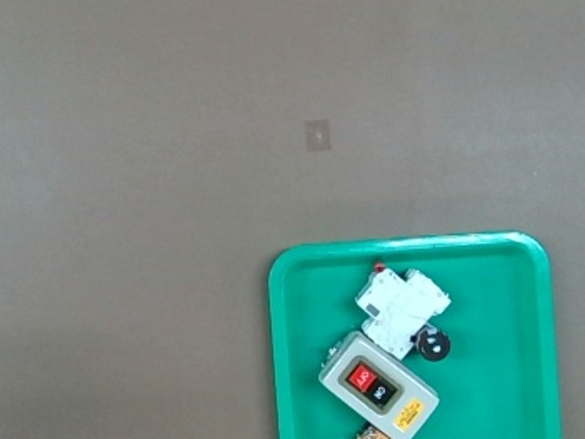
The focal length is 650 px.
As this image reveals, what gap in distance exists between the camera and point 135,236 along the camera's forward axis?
0.627m

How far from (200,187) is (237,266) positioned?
3.33 inches

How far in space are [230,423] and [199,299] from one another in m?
0.125

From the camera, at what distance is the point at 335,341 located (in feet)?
2.052

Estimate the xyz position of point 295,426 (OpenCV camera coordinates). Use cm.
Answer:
(0.3, 19.6, 60.8)

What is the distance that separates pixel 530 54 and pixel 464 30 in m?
0.069

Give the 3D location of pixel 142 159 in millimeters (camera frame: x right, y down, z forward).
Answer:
(-148, -59, 629)

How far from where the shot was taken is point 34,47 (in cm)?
62.7

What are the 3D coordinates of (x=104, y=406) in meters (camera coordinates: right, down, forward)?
(-0.186, 0.184, 0.624)

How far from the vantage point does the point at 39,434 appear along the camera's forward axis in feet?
2.041

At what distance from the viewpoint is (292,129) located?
0.633m

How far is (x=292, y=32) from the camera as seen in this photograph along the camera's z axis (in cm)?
63.3

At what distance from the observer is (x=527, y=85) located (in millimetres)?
640

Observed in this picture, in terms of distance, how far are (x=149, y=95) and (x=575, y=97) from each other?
0.415 meters

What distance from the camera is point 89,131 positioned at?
627 mm

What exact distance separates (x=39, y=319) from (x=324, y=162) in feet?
1.051

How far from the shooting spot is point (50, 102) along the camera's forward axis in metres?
0.627

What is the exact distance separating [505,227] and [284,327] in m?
0.237
